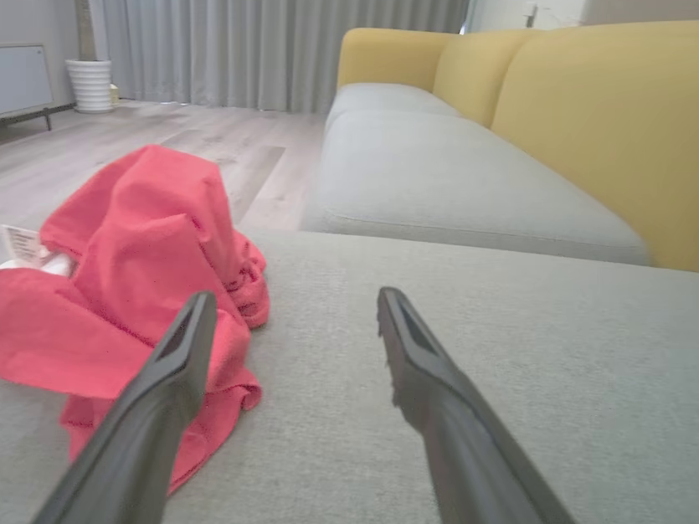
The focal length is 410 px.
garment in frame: yes
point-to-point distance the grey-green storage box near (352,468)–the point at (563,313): no grey-green storage box in this image
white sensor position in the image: not in this picture
